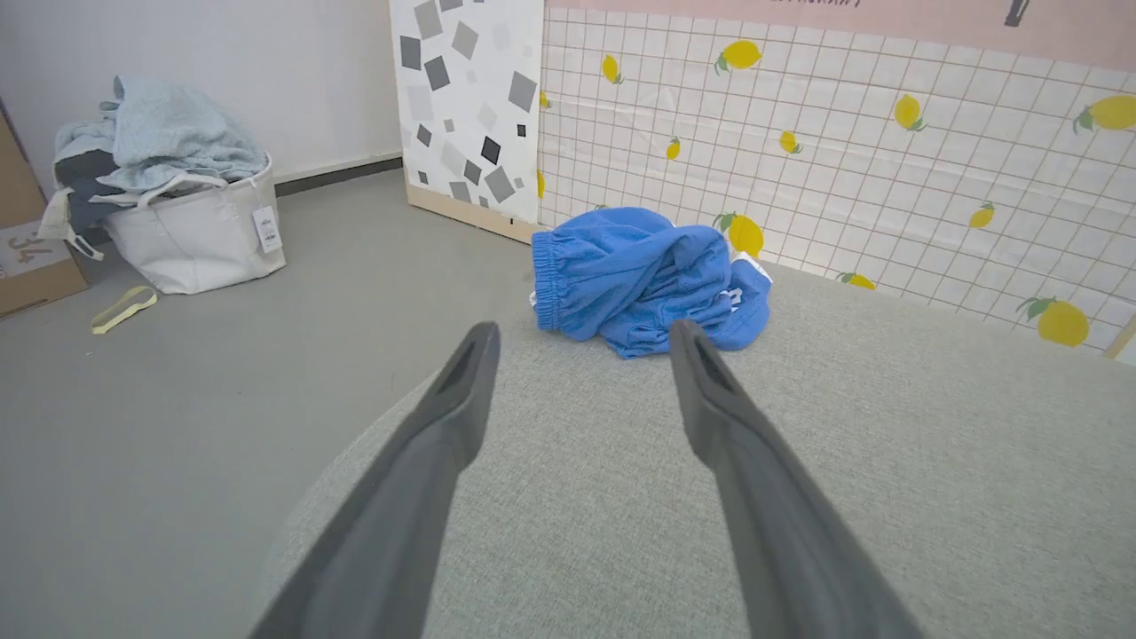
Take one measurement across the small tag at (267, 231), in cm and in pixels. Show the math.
Physical size ≈ 10.8 cm
Edges: (261, 208), (273, 249)
Apparent size = √((273 - 261)² + (249 - 208)²) = 43 px
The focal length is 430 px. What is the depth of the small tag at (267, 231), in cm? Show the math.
Distance = focal length · physical size / apparent size = 430 · 10.8 / 43 = 108.0 cm
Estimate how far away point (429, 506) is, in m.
0.069
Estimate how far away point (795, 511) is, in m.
0.060
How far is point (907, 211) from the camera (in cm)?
80.0
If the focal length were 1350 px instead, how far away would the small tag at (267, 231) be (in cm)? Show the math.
Distance = focal length · physical size / apparent size = 1350 · 10.8 / 43 = 339.1 cm
